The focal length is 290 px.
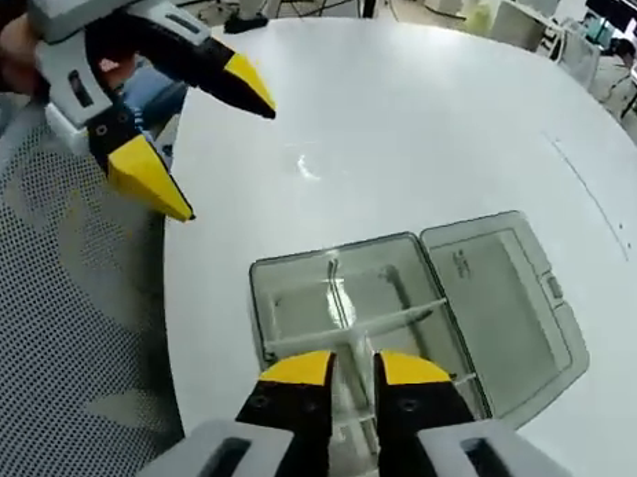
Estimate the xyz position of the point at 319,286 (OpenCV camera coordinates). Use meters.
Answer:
(0.001, 0.037, 0.221)

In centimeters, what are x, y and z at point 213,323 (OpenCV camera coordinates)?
(-8.0, 6.5, 20.4)

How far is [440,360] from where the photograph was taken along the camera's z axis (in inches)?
7.11

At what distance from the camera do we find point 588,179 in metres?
0.33

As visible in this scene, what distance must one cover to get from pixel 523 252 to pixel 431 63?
425 mm

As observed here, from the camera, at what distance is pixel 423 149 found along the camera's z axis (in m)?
0.31

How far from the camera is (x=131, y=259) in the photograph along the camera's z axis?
21.5 cm

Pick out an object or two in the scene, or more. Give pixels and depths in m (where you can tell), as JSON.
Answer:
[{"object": "plastic compartment box", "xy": [350, 301], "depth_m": 0.216}, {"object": "white round table", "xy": [432, 123], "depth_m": 0.344}, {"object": "white mesh chair", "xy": [33, 315]}]

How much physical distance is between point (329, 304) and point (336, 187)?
11.6 centimetres

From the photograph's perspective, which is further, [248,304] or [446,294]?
[248,304]

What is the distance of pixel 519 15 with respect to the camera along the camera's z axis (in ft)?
7.44

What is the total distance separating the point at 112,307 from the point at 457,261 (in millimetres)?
270

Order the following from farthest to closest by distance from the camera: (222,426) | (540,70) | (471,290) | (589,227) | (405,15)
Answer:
(405,15), (540,70), (589,227), (471,290), (222,426)

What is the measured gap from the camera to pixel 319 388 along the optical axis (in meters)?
0.08

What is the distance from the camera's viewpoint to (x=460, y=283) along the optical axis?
19.1 centimetres

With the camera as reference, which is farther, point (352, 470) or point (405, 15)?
point (405, 15)

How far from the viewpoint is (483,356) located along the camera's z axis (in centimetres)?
16.1

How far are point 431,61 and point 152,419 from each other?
0.67m
